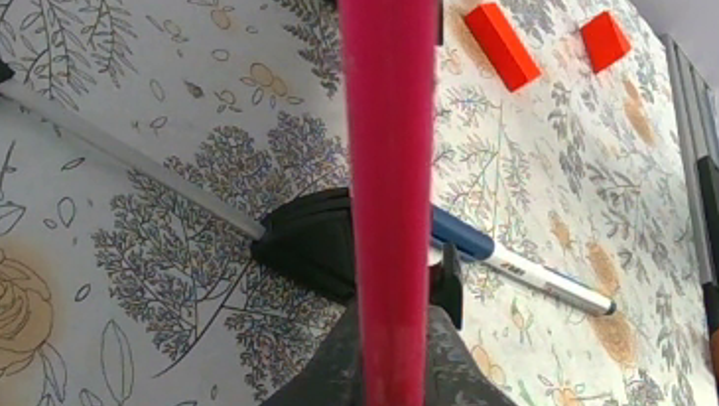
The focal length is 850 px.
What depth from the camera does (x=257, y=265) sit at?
0.255 metres

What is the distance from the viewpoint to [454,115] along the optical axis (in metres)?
0.403

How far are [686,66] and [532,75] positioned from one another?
446 millimetres

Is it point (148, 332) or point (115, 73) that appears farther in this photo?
point (115, 73)

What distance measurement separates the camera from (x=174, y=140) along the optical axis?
25.6 centimetres

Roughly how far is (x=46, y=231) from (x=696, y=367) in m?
0.392

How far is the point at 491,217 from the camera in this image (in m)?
0.383

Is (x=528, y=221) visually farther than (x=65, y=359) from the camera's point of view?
Yes

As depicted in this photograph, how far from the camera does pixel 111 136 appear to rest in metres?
0.236

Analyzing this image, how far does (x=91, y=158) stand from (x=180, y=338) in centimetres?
5.3

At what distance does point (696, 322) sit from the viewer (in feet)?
1.689

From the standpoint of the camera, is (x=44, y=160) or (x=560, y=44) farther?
(x=560, y=44)

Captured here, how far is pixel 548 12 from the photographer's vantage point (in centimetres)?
60.0

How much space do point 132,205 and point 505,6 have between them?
36.1cm

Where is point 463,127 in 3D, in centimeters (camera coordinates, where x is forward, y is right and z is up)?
(40.4, 5.0, 3.6)

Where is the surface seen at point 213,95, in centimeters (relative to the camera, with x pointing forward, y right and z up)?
(27.9, -4.7, 3.5)

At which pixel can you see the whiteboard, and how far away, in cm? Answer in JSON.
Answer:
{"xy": [532, 274], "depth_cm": 36.8}

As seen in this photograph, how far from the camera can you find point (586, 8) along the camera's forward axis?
2.231 ft
